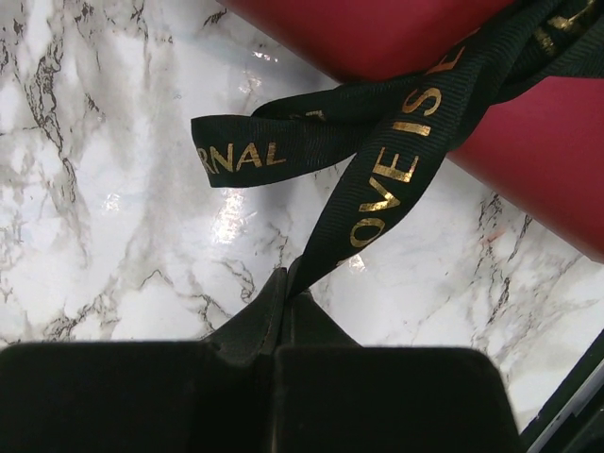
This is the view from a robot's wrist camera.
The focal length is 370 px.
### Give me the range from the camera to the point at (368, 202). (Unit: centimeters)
8.9 cm from the camera.

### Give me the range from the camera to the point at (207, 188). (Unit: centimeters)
17.2 cm or so.

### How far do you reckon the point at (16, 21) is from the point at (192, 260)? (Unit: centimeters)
I'd say 12.0 cm.

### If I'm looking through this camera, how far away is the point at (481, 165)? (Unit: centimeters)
Around 12.6 cm.

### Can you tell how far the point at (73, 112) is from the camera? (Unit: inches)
Its depth is about 6.2 in.

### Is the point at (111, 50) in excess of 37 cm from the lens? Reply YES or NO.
NO.

